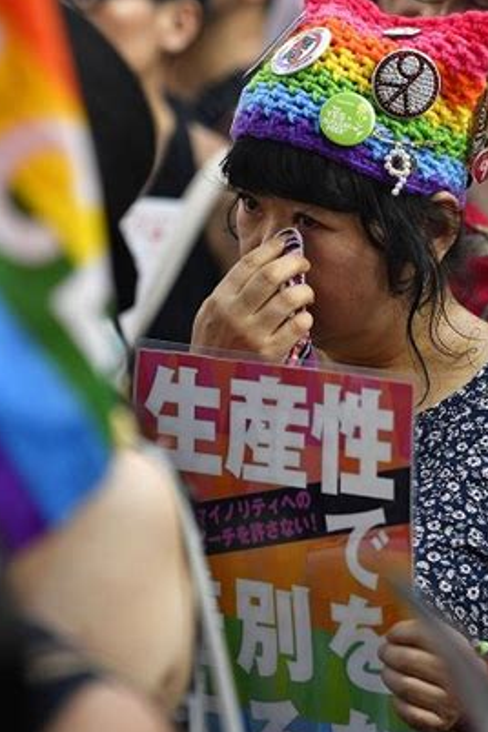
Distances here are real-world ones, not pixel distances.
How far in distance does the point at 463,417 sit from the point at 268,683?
0.66 metres

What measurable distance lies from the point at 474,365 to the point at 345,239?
0.85 feet

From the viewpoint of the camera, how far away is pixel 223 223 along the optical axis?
9.90 m

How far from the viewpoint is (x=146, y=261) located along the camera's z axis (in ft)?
32.5

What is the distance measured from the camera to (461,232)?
723 cm

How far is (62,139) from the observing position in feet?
14.5

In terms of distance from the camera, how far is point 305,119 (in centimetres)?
677

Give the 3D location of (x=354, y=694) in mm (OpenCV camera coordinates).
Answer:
(141, 421, 6083)

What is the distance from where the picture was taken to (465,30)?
7104 millimetres

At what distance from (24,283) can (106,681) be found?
0.42 m

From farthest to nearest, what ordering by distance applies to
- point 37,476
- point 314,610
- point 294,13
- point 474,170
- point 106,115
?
1. point 294,13
2. point 106,115
3. point 474,170
4. point 314,610
5. point 37,476

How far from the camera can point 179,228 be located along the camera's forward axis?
987 centimetres

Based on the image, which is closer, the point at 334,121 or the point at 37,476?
the point at 37,476

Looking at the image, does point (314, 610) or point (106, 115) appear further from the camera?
point (106, 115)

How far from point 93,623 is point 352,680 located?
1.60 meters

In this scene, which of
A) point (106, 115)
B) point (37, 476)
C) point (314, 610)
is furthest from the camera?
point (106, 115)

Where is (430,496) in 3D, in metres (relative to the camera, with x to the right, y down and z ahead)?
(0.26, 0.18, 6.58)

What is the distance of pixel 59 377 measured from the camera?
4407 millimetres

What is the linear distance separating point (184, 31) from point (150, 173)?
260 centimetres

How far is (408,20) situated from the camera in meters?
7.20

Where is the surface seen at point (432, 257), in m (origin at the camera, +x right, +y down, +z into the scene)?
(0.27, -0.16, 6.88)

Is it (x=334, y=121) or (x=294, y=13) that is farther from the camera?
(x=294, y=13)

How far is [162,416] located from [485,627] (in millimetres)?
533
